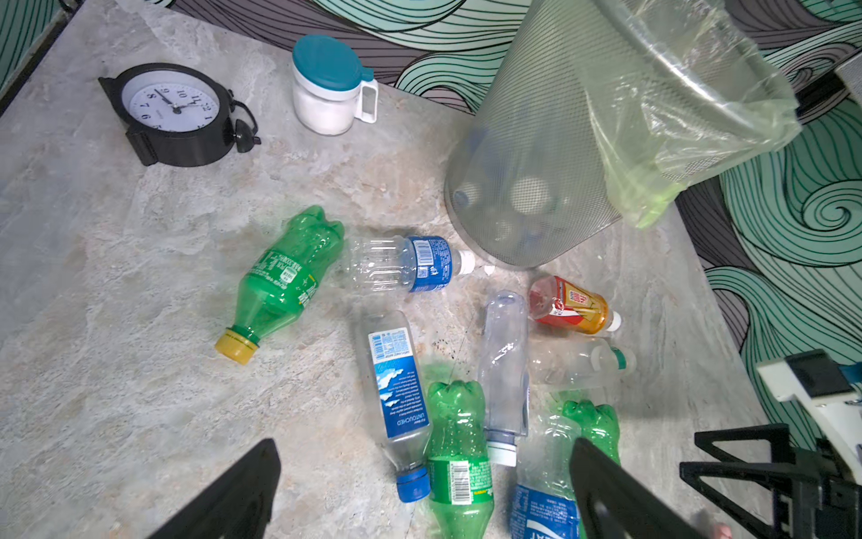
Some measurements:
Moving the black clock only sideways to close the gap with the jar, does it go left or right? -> right
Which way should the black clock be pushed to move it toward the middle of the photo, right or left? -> right
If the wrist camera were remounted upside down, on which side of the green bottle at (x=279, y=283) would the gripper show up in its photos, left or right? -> left
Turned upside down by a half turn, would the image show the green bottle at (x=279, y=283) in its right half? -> yes
